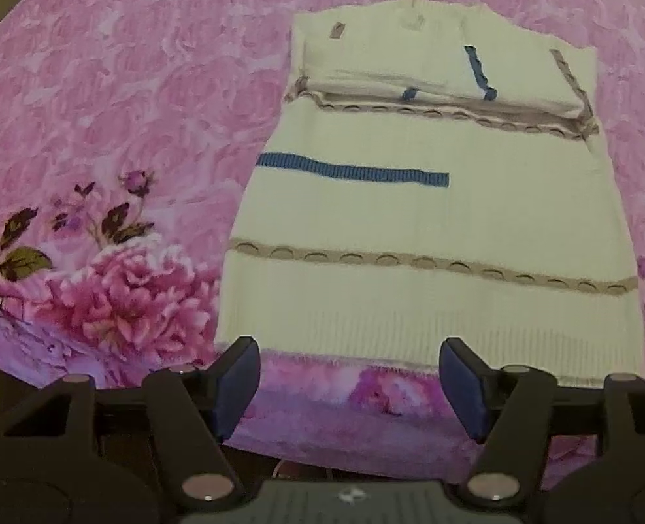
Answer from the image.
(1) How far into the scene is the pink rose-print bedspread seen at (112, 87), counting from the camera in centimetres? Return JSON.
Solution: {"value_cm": 66.2}
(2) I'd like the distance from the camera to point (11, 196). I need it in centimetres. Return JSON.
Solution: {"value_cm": 55.4}
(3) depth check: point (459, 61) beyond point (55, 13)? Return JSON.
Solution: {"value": false}
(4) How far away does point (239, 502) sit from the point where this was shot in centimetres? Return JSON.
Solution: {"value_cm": 6.1}
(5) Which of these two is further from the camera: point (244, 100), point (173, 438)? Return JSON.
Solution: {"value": "point (244, 100)"}
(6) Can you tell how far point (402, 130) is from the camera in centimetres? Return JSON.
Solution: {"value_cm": 57.6}
